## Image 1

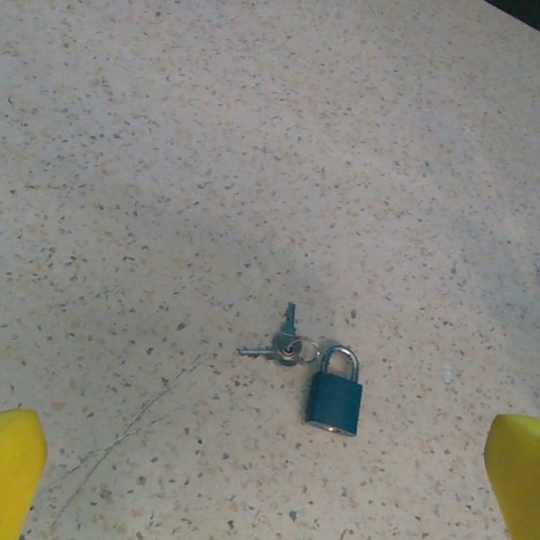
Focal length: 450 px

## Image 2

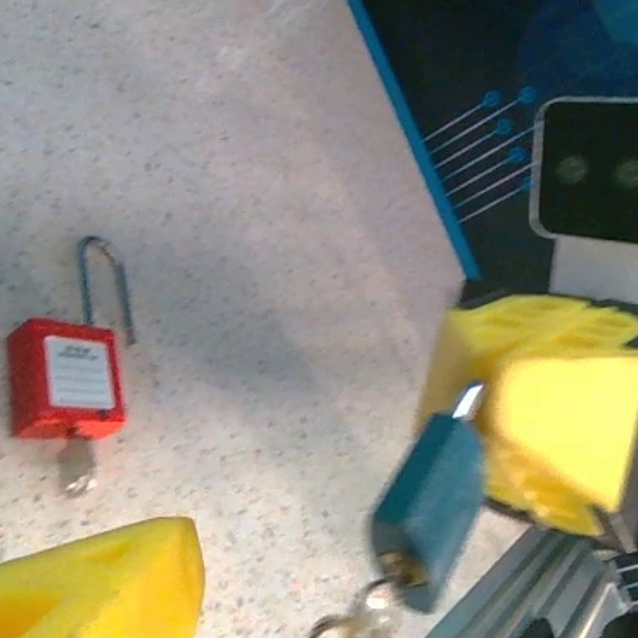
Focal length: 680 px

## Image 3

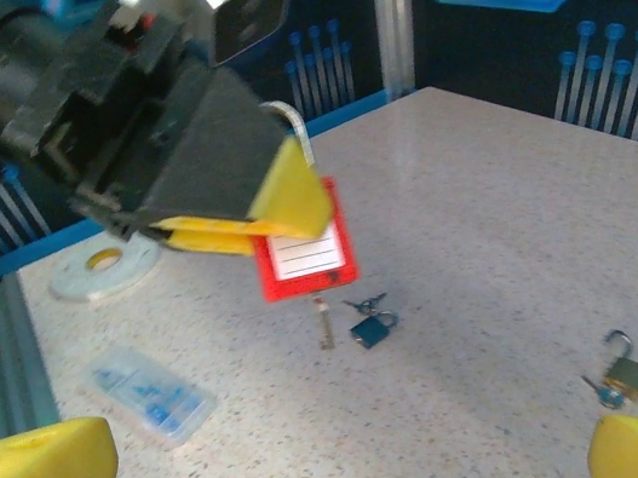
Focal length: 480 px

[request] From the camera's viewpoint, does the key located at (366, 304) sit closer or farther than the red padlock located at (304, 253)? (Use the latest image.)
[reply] farther
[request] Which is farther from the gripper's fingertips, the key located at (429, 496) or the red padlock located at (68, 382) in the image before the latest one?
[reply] the red padlock
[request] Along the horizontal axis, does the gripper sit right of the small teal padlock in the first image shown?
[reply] no
